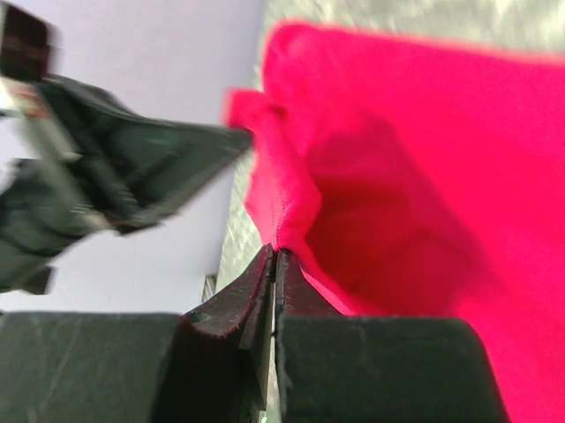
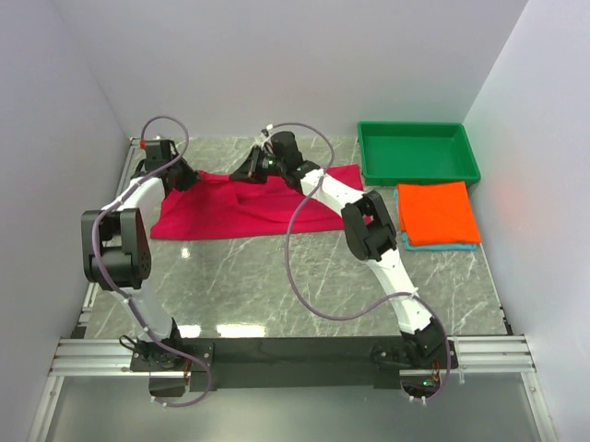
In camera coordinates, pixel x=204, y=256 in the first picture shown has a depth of 67.9 cm.
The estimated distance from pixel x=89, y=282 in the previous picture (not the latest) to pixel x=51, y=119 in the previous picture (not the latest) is 50.2 cm.
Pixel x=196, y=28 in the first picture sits 44.9 cm from the camera.
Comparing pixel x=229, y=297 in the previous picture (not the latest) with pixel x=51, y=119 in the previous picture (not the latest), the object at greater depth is pixel x=51, y=119 in the previous picture (not the latest).
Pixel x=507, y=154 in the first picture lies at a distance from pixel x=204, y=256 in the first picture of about 59.7 cm.
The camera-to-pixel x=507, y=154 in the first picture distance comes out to 15.9 cm.
